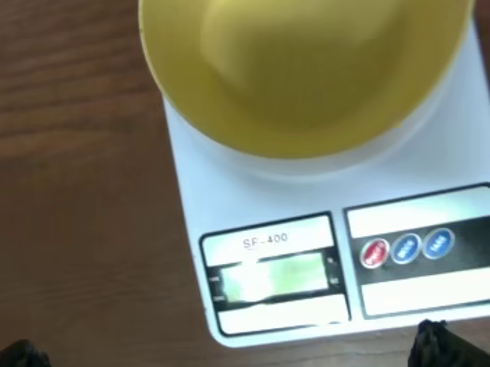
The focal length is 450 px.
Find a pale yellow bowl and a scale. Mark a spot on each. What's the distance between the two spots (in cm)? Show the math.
Pale yellow bowl: pixel (301, 39), depth ~ 19.7 cm
Scale: pixel (357, 241), depth ~ 21.6 cm
Gap across the image ~ 9.5 cm
Depth gap = 21.6 - 19.7 = 1.9 cm
Total distance = sqrt(gap across the image**2 + depth gap**2) = sqrt(9.5**2 + 1.9**2) = 9.7 cm
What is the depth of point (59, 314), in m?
0.271
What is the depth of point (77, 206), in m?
0.270
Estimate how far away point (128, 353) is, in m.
0.261
